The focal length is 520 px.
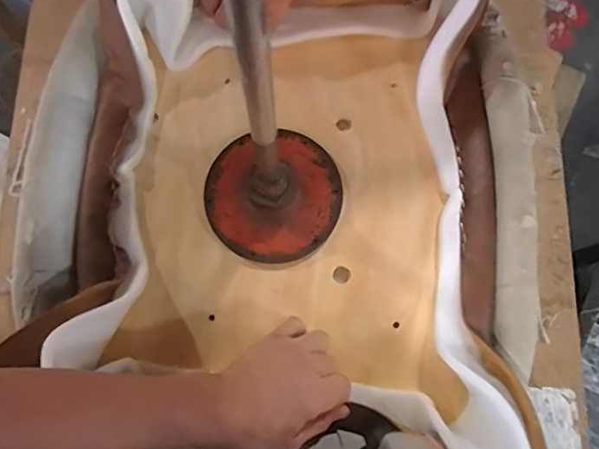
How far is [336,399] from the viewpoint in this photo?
474 millimetres

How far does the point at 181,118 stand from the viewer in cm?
59.4

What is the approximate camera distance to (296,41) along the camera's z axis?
23.94 inches

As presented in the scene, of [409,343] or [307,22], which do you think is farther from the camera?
[307,22]

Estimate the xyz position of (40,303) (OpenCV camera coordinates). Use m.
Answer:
(-0.266, 0.081, 0.533)

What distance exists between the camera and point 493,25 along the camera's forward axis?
0.589 metres

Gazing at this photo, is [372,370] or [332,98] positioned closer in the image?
[372,370]

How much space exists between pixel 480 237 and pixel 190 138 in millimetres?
335

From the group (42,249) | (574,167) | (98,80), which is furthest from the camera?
(574,167)

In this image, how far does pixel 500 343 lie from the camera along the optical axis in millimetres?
531

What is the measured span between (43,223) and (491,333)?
476 mm

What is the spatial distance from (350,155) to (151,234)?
23.4 cm

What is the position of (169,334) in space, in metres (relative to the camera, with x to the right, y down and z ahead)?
(-0.137, 0.117, 0.552)

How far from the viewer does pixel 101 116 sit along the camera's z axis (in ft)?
1.935

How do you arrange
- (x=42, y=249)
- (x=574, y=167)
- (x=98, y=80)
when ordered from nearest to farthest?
(x=42, y=249) → (x=98, y=80) → (x=574, y=167)

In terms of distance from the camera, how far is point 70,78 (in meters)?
0.582

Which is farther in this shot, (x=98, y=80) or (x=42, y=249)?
(x=98, y=80)

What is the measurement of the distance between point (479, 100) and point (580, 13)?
1.594 metres

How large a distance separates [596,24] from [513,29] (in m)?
1.618

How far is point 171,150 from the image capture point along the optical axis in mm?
581

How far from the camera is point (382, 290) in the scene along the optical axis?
0.548 metres

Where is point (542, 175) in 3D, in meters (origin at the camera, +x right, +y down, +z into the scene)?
(0.287, -0.058, 0.625)

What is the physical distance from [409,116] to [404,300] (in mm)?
206
